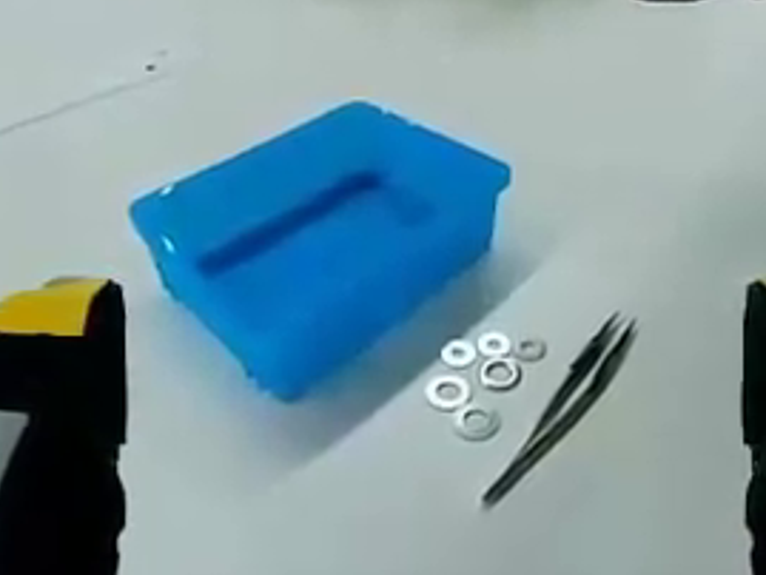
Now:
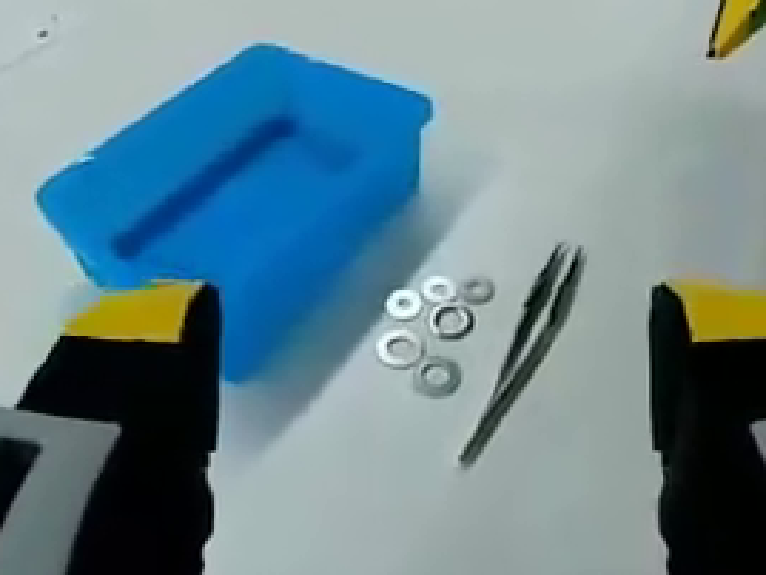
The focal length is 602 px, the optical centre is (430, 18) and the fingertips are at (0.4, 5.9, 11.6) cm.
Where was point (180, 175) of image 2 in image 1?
[267, 211]
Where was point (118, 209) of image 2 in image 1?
[205, 234]
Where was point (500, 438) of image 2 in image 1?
[527, 483]
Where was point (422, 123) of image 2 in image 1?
[500, 189]
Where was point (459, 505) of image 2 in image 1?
[482, 538]
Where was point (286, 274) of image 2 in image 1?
[350, 313]
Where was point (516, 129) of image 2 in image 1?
[591, 206]
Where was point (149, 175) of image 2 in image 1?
[238, 207]
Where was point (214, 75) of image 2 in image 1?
[310, 125]
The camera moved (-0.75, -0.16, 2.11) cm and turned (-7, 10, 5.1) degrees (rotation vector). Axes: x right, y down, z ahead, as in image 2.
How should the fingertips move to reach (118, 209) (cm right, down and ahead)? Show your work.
Match in image 1: (205, 234)
Lens distortion: too large to triangulate
Depth by eye ≈ 26.5 cm
Right of the camera ≈ -15.9 cm
Down from the camera ≈ 9.7 cm
From the fingertips = (right, down, depth) - fingertips = (-15.9, 9.7, 26.5) - (0.4, 5.9, 11.6) = (-16.3, 3.8, 14.9) cm
Between the fingers? no
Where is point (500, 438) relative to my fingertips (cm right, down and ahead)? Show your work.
Match in image 1: (527, 483)
Lens distortion: too large to triangulate
Depth by eye ≈ 18.6 cm
Right of the camera ≈ 2.6 cm
Down from the camera ≈ 15.9 cm
From the fingertips = (right, down, depth) - fingertips = (2.6, 15.9, 18.6) - (0.4, 5.9, 11.6) = (2.2, 10.0, 7.0) cm
Between the fingers? no
